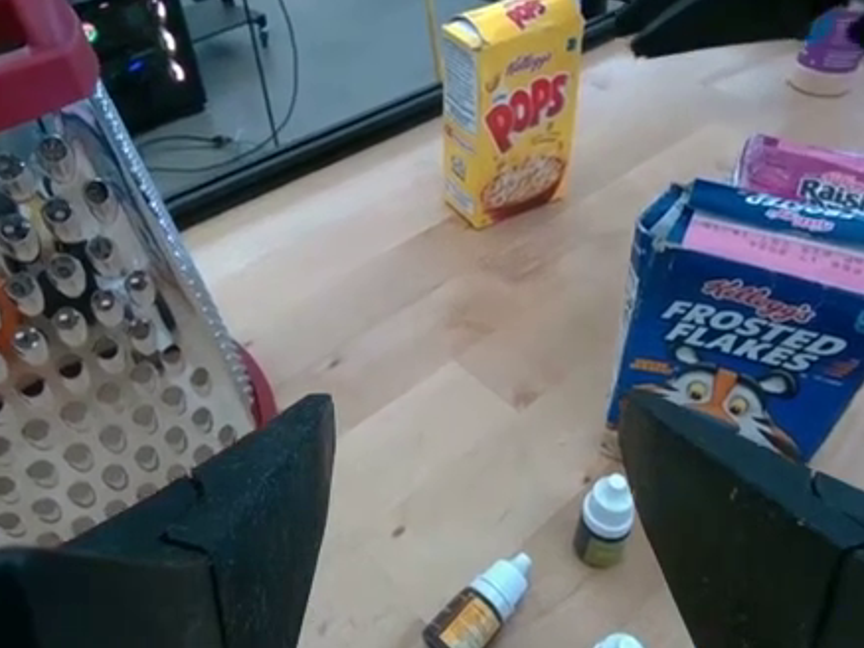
Prompt: If the small bottle located at (604, 524) were spun around to face directly toward the grater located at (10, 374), which side of the picture would it be facing, left or right?
Response: Left.

Prompt: If the gripper moved a little to the right in this view, would it get closer to the grater?
Response: No.

Prompt: Discarding the one that sits higher in the picture, which of the grater or the small bottle located at (604, 524) is kept?
Response: The small bottle.

Prompt: Would the small bottle located at (604, 524) be cut away before the middle if you cropped the photo bit by bit from its left side?
Response: No.

Prompt: With scissors working down from the picture's top, which of the grater or the small bottle located at (604, 524) do they reach first?
Response: The grater.

